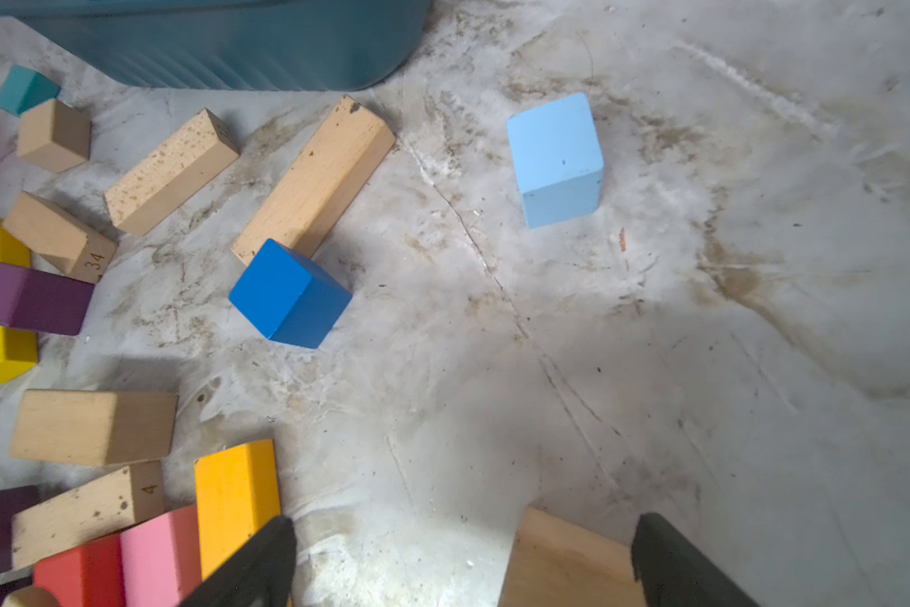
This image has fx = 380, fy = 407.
Centering the tool tip on the light blue cube near <558, 159> calls for a sideways translation of 3.0 cm to the right.
The distance from the camera to the light blue cube near <558, 159> is 13.0 cm.
Aligning the fingers with the light blue cube near <558, 159>, as seen in the wrist camera, takes a vertical move of 7.6 cm up.
